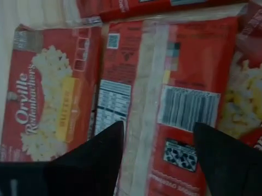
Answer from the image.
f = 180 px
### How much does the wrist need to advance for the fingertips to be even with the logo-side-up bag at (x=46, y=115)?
2.7 inches

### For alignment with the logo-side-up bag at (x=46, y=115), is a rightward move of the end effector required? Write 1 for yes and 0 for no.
0

